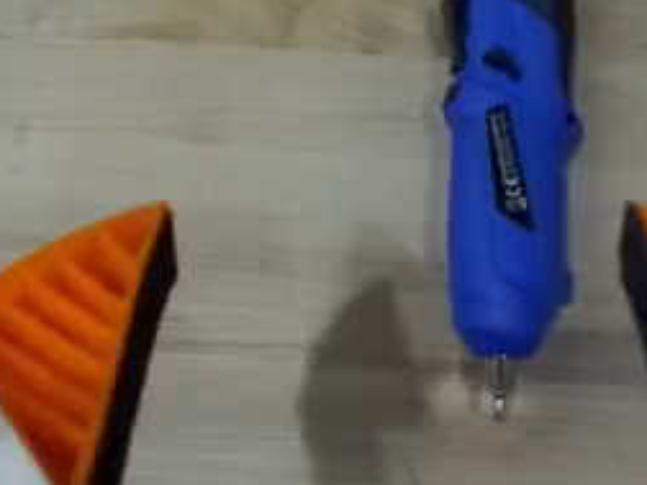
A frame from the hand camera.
* **viewer distance to the blue screwdriver at pixel (504, 114):** 0.365 m
* **the spot at pixel (201, 119) to the blue screwdriver at pixel (504, 114) straight line:** 0.139 m
* **estimated depth of the spot at pixel (201, 119):** 0.423 m
* **measured depth of the spot at pixel (204, 257):** 0.413 m
* **distance from camera to the spot at pixel (442, 21):** 0.418 m
